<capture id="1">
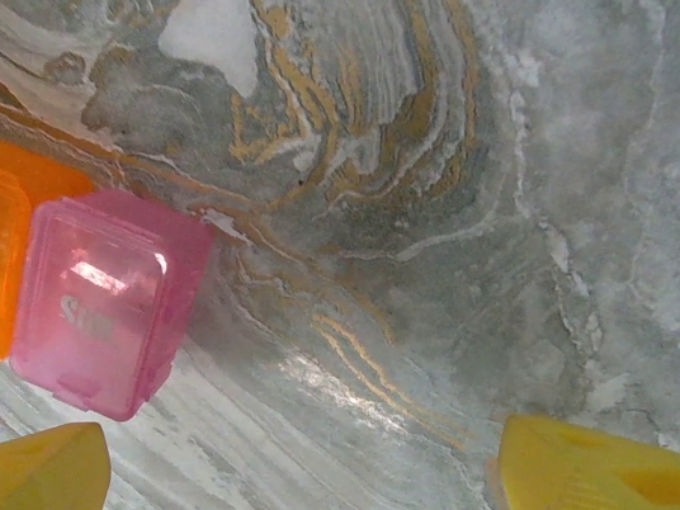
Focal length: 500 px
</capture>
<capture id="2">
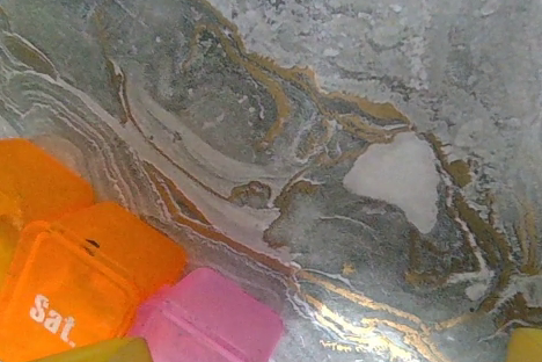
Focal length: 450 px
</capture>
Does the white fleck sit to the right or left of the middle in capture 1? left
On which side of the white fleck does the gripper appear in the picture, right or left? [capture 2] left
